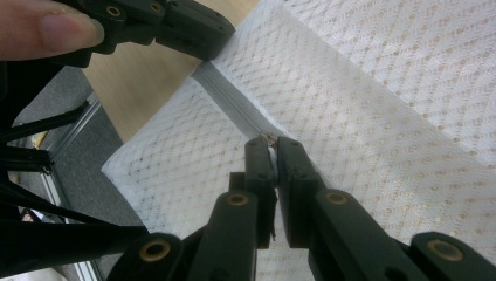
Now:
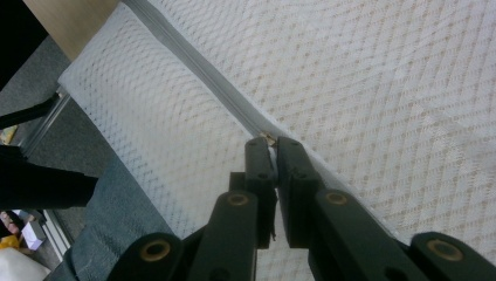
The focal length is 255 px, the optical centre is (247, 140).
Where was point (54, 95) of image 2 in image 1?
[84, 103]
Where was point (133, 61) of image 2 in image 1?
[202, 157]
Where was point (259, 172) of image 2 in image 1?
on the gripper
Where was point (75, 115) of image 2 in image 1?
[103, 125]
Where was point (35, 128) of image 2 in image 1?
[64, 134]
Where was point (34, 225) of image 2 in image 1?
hidden
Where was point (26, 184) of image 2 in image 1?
[55, 245]
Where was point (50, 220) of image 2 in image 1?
hidden
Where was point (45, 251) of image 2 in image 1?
hidden
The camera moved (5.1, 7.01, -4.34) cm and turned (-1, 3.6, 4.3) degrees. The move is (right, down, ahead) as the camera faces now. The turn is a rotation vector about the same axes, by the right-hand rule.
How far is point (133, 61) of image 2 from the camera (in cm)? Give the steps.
In image 1: (202, 157)
Lens distortion: small
Corrected for the turn = (202, 157) rotated by (1, -3.6, -4.3) degrees = (187, 157)
Parallax in y = 157 - 61 = 96 px
Pixels from centre = 157 - 140 = 17 px
Depth = (focal length * move down - pixels from centre * move ahead) / parallax = (255 * 7.01 - 17 * (-4.34)) / 96 = (1787.55 - (-73.78)) / 96 = 1861.33 / 96 = 19.4 cm
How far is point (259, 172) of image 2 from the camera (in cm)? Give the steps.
In image 1: it moves with the camera, so can't triangulate
Depth ~ 8.1 cm
